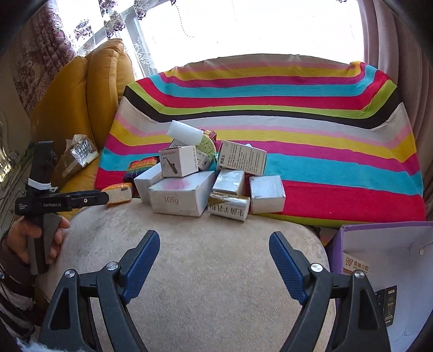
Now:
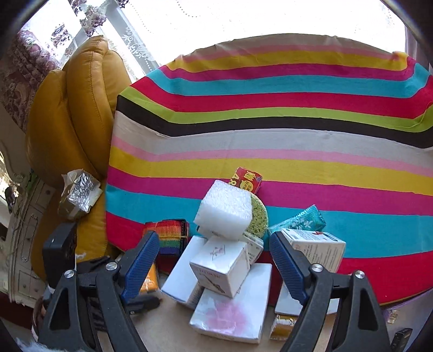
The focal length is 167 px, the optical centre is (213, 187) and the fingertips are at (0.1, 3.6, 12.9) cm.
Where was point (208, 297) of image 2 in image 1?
[166, 180]
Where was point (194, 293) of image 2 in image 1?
[156, 177]
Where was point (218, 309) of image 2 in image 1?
[171, 182]
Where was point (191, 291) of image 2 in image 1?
[154, 175]
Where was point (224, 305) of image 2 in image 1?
[176, 181]
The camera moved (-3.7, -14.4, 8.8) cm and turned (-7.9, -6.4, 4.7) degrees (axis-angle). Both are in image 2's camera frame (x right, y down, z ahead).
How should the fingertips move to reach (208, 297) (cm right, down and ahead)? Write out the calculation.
Match in image 1: (166, 180)
Lens distortion: too large to triangulate
Estimated depth ≈ 13.8 cm
Right of the camera ≈ -0.5 cm
Down from the camera ≈ 10.7 cm
From the fingertips = (right, down, depth) − fingertips = (-0.5, 10.7, 13.8) − (0.1, 3.6, 12.9) = (-0.6, 7.1, 0.9) cm
Between the fingers? no
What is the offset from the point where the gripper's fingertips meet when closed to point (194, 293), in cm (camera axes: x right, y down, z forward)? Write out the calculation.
Match in image 1: (156, 177)
Lens distortion: too large to triangulate
Estimated depth ≈ 14.2 cm
Right of the camera ≈ -1.9 cm
Down from the camera ≈ 10.6 cm
From the fingertips = (right, down, depth) − fingertips = (-1.9, 10.6, 14.2) − (0.1, 3.6, 12.9) = (-2.0, 7.0, 1.3) cm
Between the fingers? no
